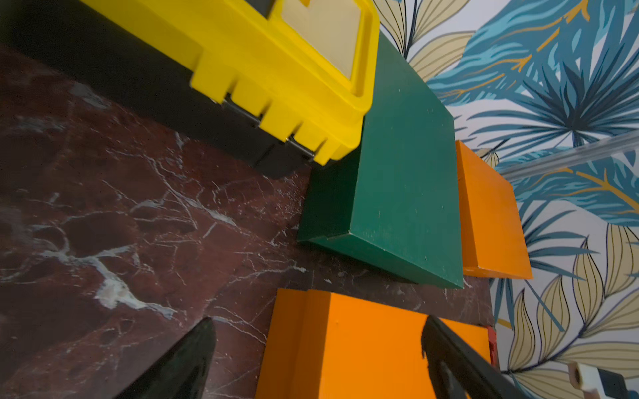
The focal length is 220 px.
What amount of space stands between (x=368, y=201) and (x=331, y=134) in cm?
9.6

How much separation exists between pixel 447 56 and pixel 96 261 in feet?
2.11

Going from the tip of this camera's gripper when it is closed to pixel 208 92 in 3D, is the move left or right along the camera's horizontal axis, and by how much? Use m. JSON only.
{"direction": "left", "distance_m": 0.079}

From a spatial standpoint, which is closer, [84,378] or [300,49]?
[300,49]

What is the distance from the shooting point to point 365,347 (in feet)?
0.71

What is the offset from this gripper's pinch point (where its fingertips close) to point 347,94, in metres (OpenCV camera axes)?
(0.023, -0.128, 0.083)

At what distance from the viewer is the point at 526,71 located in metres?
0.48

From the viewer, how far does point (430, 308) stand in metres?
0.49

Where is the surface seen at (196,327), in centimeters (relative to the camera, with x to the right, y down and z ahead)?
(-4.6, 4.6, 8.4)

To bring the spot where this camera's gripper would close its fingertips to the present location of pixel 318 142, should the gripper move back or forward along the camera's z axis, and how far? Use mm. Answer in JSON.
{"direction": "forward", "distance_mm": 103}

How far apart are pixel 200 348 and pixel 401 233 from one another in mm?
249

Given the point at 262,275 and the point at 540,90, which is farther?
the point at 540,90

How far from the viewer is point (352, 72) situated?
0.627 feet

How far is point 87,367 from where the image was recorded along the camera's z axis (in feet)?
0.61

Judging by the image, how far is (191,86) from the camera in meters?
0.16

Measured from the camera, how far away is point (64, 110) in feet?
0.69

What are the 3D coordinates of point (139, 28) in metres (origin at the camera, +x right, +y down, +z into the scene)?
(-0.109, -0.097, 0.136)

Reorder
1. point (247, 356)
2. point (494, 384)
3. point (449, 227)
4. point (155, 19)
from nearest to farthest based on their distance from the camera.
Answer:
point (494, 384), point (155, 19), point (247, 356), point (449, 227)

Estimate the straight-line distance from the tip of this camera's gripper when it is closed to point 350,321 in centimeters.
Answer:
13.4

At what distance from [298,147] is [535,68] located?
598mm

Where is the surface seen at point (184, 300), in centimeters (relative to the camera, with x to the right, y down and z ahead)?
(-14.0, 10.0, 23.3)

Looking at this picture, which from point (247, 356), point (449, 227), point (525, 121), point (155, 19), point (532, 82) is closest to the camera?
point (155, 19)

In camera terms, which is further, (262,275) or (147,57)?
(262,275)

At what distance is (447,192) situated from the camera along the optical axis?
15.28 inches

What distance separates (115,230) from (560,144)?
1015 mm

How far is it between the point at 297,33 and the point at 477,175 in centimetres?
50.2

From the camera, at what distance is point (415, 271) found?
1.051ft
